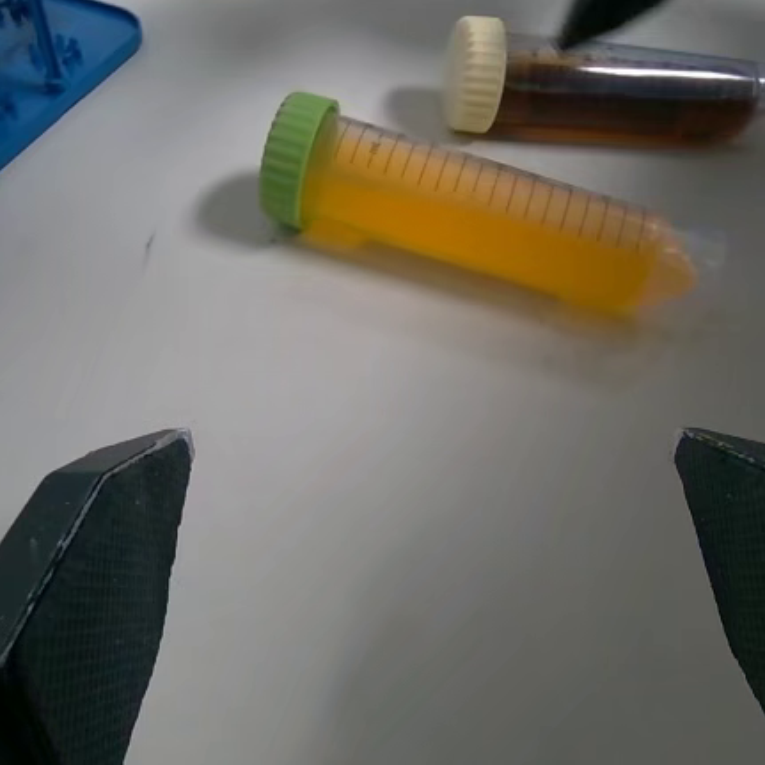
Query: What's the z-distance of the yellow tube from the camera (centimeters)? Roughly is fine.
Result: ~18 centimeters
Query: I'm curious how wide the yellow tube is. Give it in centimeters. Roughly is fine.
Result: ~3 centimeters
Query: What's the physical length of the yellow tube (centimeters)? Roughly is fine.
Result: ~11 centimeters
